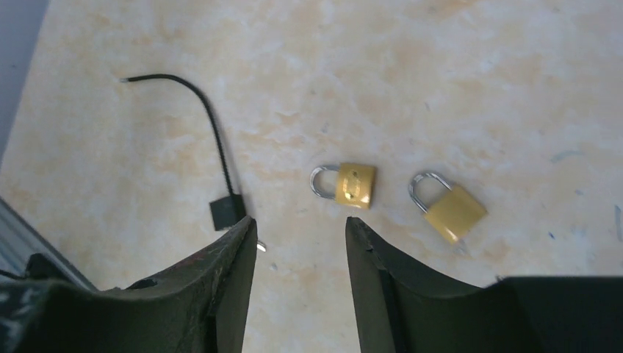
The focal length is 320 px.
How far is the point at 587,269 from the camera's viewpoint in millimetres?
221

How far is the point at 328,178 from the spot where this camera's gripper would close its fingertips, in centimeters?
15.0

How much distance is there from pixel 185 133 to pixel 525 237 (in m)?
0.345

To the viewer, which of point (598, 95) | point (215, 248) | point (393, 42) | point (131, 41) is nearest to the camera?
point (215, 248)

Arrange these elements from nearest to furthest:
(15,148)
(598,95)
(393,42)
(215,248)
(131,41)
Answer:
(215,248), (598,95), (393,42), (131,41), (15,148)

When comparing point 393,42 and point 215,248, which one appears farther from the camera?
point 393,42

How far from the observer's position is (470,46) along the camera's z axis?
0.834ft

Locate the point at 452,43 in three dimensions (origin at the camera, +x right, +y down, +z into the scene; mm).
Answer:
(116, -112, 259)

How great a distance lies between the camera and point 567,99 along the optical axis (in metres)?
0.228

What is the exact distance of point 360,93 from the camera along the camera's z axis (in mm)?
288

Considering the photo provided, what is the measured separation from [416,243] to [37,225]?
1.780 feet

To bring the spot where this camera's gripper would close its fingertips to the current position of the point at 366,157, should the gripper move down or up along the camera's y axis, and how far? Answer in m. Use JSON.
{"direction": "up", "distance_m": 0.040}

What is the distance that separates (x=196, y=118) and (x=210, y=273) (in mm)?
311

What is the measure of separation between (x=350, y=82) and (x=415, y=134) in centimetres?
7.6

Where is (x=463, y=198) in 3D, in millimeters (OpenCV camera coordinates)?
(116, 15, 242)

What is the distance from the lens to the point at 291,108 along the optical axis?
314mm

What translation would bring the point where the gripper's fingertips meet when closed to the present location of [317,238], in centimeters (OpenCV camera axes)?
(1.0, 3.6, 14.9)

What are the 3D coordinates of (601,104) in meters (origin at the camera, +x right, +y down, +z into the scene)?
(0.204, -0.053, 0.221)

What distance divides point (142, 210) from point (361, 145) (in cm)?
27.9

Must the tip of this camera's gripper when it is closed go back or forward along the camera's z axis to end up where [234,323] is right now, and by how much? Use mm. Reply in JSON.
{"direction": "back", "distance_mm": 49}

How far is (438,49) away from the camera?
0.264 m

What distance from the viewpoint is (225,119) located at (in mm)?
344

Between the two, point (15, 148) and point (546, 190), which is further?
point (15, 148)

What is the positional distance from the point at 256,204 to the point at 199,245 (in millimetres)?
88

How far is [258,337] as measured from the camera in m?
0.319

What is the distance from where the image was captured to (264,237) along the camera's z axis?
321 millimetres

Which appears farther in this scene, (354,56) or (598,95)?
(354,56)
